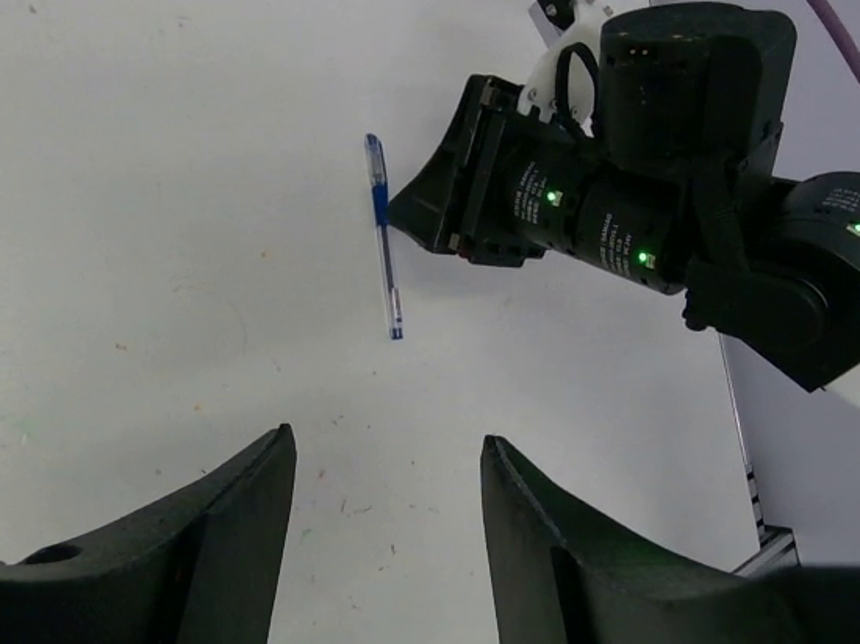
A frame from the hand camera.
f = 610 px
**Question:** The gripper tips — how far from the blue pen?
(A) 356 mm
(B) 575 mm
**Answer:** A

